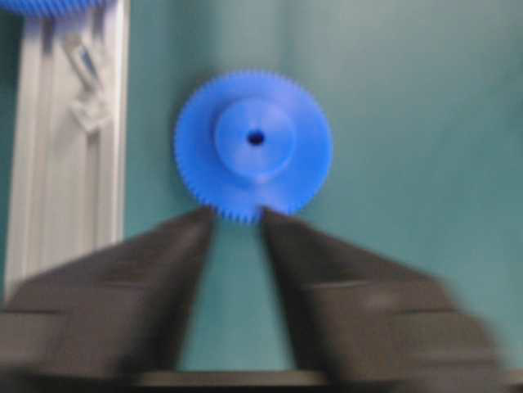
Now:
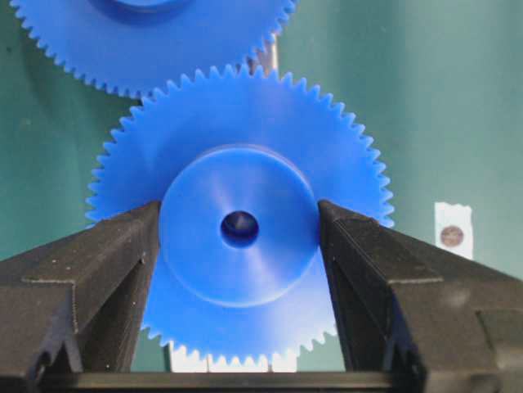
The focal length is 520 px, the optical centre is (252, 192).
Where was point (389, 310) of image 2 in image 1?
on the gripper
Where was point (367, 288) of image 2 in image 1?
on the gripper
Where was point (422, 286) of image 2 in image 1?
on the gripper
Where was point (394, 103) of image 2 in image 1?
[209, 44]
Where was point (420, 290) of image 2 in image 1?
on the gripper
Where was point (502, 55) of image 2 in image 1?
[282, 21]
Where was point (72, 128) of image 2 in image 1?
out of view
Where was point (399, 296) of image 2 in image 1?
on the gripper
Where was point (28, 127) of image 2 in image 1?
out of view
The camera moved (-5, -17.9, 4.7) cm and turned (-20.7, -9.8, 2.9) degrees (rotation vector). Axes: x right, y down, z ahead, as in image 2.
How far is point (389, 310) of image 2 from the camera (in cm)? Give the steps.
Match in image 1: it moves with the camera, so can't triangulate
Depth by eye ≈ 9.5 cm
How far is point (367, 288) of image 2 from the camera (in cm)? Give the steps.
Match in image 1: it moves with the camera, so can't triangulate
Depth by eye ≈ 10.5 cm
